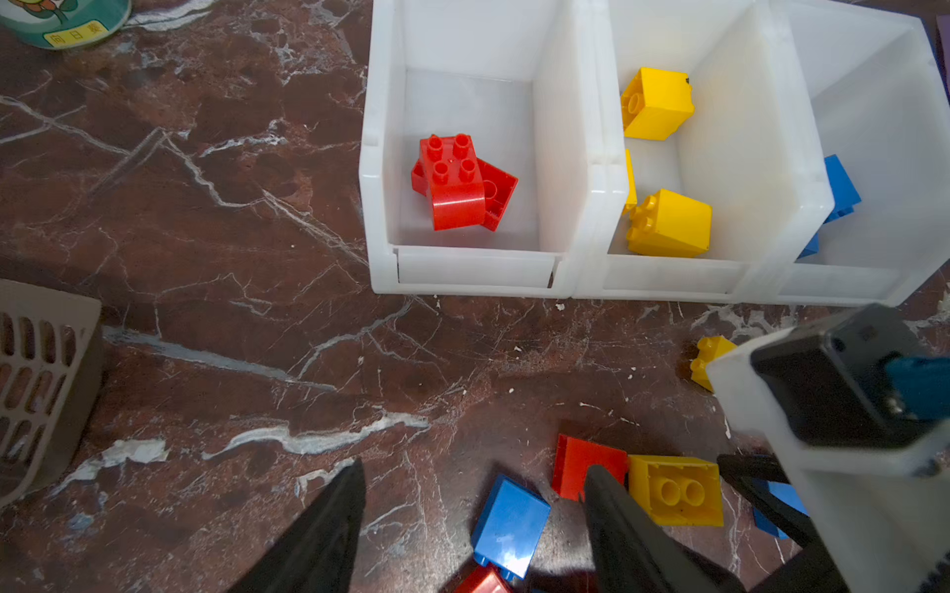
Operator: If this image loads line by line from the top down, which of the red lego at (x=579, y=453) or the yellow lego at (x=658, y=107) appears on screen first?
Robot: the yellow lego
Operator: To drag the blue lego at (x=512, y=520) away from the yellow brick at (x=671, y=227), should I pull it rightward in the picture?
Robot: no
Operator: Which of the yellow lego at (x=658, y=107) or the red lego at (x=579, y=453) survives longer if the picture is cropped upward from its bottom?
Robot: the yellow lego
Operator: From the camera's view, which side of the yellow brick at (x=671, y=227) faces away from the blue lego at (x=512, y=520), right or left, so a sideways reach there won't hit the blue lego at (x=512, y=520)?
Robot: right
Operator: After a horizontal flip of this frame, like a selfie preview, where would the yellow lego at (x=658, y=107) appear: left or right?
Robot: left
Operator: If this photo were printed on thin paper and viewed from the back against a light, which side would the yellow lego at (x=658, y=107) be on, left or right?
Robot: left
